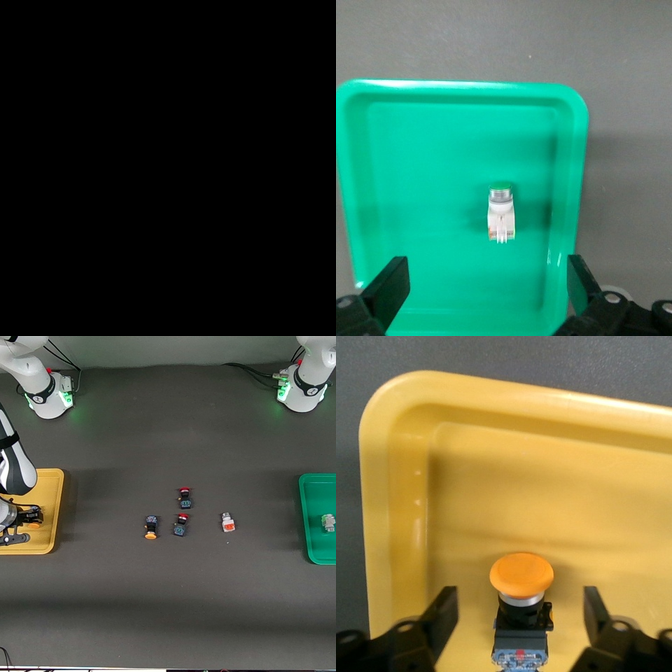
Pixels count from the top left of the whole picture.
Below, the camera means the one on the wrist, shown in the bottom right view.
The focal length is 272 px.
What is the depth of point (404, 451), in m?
0.14
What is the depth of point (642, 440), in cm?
15.1
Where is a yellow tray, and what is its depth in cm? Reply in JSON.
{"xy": [398, 477], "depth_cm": 14.3}
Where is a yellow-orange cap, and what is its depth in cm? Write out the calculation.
Location: (522, 577)
Opposite edges: (489, 576), (554, 576)
Apparent size = 554 - 489 = 65 px
Actual size ≈ 3.8 cm
Depth = focal length × actual size / apparent size = 272 × 3.8 / 65 = 15.9 cm
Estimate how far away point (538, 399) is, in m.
0.13
